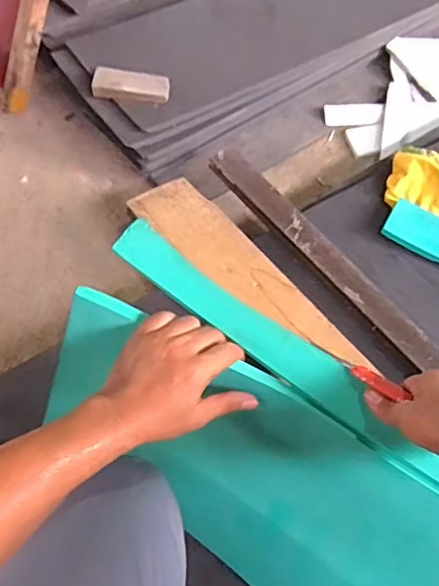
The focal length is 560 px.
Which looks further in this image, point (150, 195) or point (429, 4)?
point (429, 4)

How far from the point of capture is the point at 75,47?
1.183 m

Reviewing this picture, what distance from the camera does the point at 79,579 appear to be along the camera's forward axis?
494 millimetres

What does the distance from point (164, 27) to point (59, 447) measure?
100.7 centimetres

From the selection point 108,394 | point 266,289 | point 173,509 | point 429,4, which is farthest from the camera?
point 429,4

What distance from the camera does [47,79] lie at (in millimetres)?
1171

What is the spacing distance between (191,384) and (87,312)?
12.7 centimetres

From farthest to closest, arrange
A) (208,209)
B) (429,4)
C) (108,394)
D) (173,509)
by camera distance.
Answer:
(429,4) > (208,209) > (173,509) > (108,394)

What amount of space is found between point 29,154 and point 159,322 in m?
0.763

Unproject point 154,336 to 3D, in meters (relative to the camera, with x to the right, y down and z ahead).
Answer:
(-0.057, 0.040, 0.498)

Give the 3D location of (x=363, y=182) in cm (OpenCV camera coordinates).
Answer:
(26.0, -19.6, 102.2)

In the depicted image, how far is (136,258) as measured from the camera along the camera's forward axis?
0.553m

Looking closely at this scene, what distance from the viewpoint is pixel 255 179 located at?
100.0 cm

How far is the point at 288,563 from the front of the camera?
62.2 cm

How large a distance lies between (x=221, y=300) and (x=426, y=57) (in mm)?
961

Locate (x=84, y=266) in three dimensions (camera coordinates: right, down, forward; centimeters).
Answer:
(-23.3, -4.3, 100.2)

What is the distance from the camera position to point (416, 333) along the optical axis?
833mm

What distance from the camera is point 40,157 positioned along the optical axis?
1.149 metres

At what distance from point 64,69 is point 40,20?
0.294 feet

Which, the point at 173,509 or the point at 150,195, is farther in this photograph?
the point at 150,195

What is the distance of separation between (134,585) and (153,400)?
0.575 ft

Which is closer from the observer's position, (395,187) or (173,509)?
(173,509)

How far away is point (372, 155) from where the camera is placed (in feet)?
3.718
